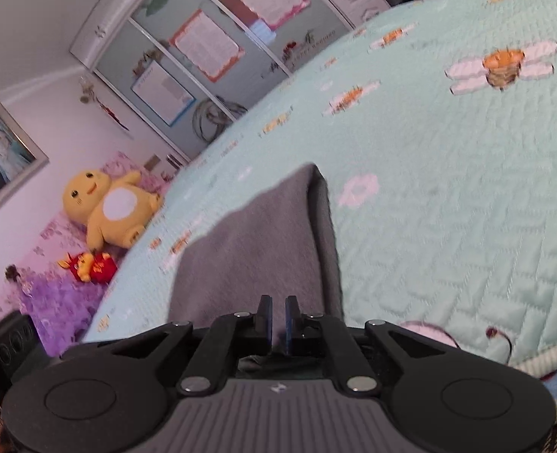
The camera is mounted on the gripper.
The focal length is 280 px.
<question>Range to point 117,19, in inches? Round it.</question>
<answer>71</answer>
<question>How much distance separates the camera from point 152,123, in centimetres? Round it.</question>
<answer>254</answer>
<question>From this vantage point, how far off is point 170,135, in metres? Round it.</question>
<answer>2.63</answer>
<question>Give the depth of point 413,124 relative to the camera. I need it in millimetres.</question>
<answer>298</answer>
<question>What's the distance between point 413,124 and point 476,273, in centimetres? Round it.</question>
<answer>22</answer>
